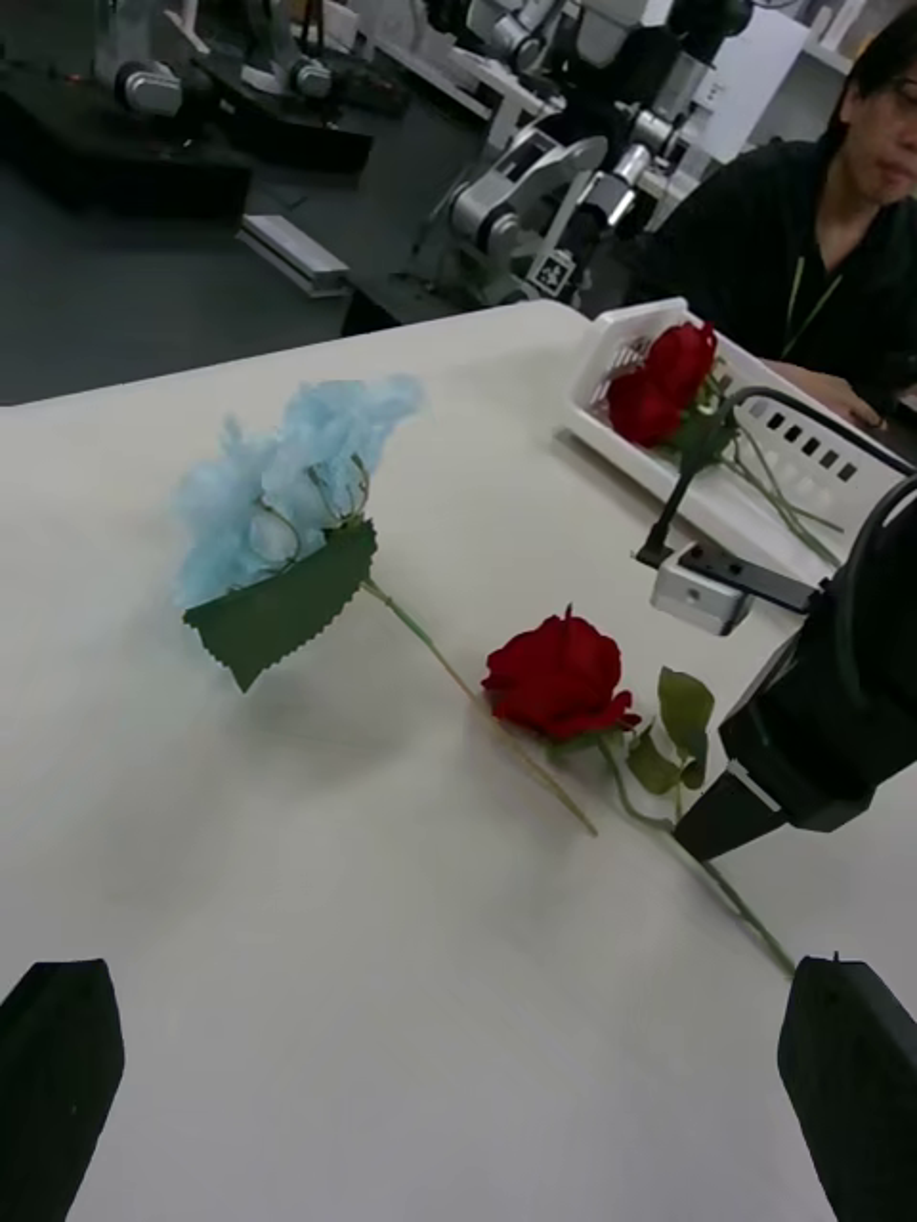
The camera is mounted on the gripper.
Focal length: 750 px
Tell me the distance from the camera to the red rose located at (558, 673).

0.413 metres

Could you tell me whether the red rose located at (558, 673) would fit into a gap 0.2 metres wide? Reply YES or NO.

YES

